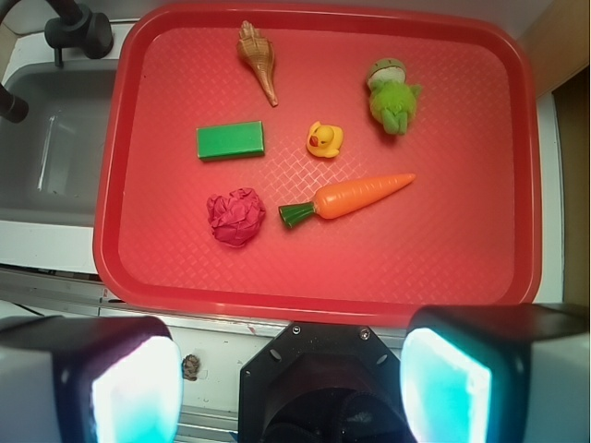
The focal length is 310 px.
distance from camera to the spot at (572, 163) (m) = 0.276
camera distance difference the red tray @ (128, 269) vs the crumpled red ball @ (235, 216) (m) = 0.044
the orange carrot @ (352, 197) camera range (m) = 0.264
point-to-point distance the red tray @ (128, 269)–the orange carrot @ (352, 197) (m) = 0.219
3D dist the spot at (311, 137) to the crumpled red ball @ (235, 216) (m) = 0.100
distance from the spot at (342, 264) to the spot at (414, 22) (m) = 0.250
the spot at (311, 137) observed depth (m) = 0.271
range the spot at (441, 184) to the spot at (572, 163) (m) = 0.145
